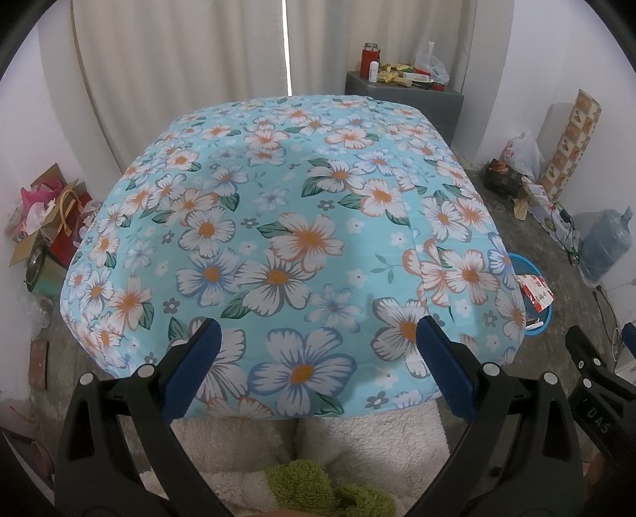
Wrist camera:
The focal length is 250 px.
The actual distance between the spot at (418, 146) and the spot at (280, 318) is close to 354 mm.
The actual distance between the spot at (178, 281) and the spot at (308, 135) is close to 290 mm.
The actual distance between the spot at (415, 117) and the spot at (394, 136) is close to 136 mm.
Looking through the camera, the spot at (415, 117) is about 444 mm away.
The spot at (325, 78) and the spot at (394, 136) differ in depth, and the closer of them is the spot at (394, 136).
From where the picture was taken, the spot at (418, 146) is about 362 mm away.
